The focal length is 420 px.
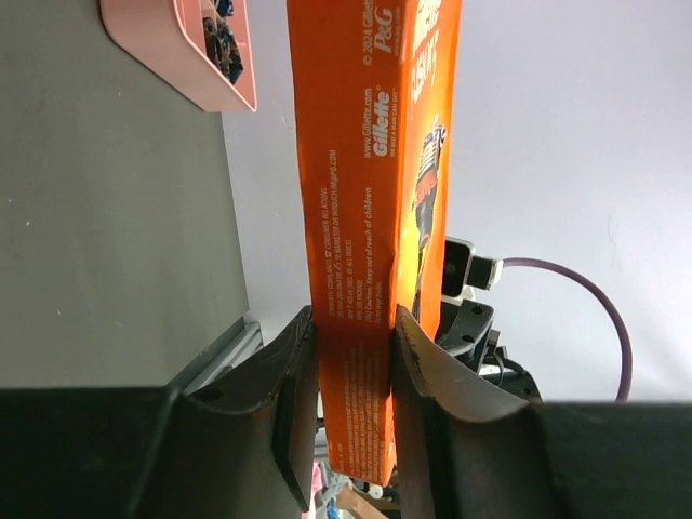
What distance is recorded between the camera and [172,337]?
512 millimetres

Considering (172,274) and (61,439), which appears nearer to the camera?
(61,439)

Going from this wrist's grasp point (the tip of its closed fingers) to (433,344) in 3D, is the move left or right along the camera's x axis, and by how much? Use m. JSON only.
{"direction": "right", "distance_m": 0.019}

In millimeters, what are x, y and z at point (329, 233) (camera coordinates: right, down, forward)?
(-6, -7, 104)

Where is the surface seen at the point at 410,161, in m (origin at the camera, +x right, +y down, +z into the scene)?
(0.015, -0.024, 0.105)

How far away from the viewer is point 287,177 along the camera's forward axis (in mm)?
835

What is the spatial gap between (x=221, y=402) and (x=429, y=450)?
0.111 feet

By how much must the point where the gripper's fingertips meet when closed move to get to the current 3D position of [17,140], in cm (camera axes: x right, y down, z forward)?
(-24.6, -10.7, 15.8)

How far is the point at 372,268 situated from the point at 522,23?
866 millimetres

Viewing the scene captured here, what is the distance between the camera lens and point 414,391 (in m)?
0.078

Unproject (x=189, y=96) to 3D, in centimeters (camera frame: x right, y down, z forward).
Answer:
(-24.0, -24.3, 62.3)

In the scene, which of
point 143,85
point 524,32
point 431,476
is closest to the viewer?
point 431,476

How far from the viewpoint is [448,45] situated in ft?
0.460

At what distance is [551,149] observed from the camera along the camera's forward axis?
81.5 centimetres

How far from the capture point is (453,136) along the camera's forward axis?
0.817 metres

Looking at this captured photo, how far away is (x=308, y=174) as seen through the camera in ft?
0.319

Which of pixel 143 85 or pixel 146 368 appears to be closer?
pixel 146 368

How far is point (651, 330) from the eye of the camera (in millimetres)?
868

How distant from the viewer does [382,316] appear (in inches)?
4.57

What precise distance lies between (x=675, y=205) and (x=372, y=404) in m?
0.950

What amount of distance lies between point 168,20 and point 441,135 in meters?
0.396

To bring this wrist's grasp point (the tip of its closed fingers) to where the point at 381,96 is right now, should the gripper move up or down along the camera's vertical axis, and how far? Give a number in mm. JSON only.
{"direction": "up", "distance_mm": 52}

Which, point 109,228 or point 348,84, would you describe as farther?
point 109,228

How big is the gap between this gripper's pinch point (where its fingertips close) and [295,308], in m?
0.741

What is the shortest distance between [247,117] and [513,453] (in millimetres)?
862

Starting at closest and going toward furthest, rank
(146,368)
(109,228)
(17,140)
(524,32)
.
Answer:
1. (17,140)
2. (109,228)
3. (146,368)
4. (524,32)

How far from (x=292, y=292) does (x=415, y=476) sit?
806 mm
